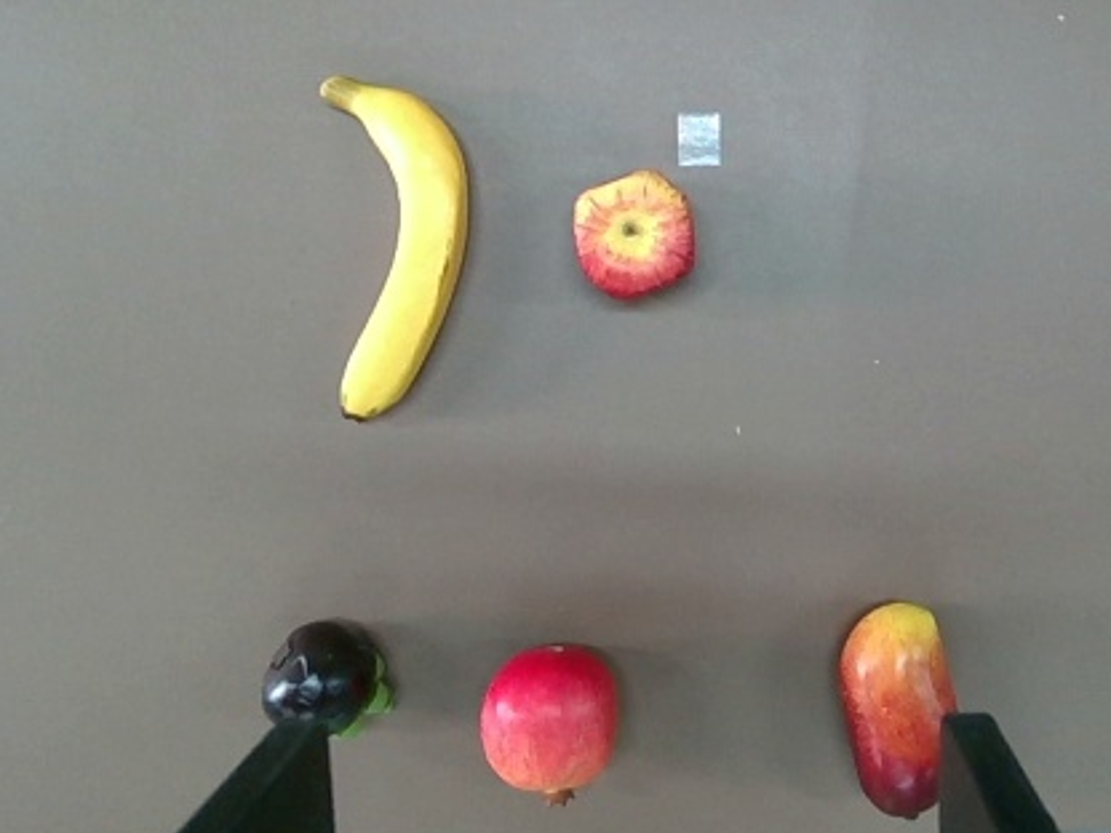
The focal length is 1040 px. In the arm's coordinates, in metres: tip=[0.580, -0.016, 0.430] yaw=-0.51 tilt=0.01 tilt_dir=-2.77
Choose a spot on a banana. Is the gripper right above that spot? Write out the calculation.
Banana: at (407, 249)
Going straight down, the gripper lands at: (696, 385)
Gap right in the picture ≈ -0.153 m
Gap up in the picture ≈ 0.082 m
Picture right, in the arm's axes = (cos(yaw), sin(yaw)) = (cos(-0.51), sin(-0.51)) = (0.873, -0.488)
Picture up, in the arm's axes = (-sin(yaw), cos(yaw)) = (0.488, 0.873)
Move = gap right * picture right + gap up * picture up = -0.153 * (0.873, -0.488) + 0.082 * (0.488, 0.873) = (-0.094, 0.146) m
New position = tip + move = (0.580, -0.016) + (-0.094, 0.146) = (0.486, 0.130) m
Length of the move = sqrt((-0.094)^2 + 0.146^2) = 0.174 m
Lined up (within 0.02 m)? 0.174 >= 0.02, so no
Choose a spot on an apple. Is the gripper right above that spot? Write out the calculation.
Apple: at (636, 233)
Going straight down, the gripper lands at: (696, 385)
Gap right in the picture ≈ -0.028 m
Gap up in the picture ≈ 0.087 m
Picture right, in the arm's axes = (cos(yaw), sin(yaw)) = (cos(-0.51), sin(-0.51)) = (0.873, -0.488)
Picture up, in the arm's axes = (-sin(yaw), cos(yaw)) = (0.488, 0.873)
Move = gap right * picture right + gap up * picture up = -0.028 * (0.873, -0.488) + 0.087 * (0.488, 0.873) = (0.018, 0.090) m
New position = tip + move = (0.580, -0.016) + (0.018, 0.090) = (0.598, 0.074) m
Length of the move = sqrt(0.018^2 + 0.090^2) = 0.092 m
Lined up (within 0.02 m)? 0.092 >= 0.02, so no
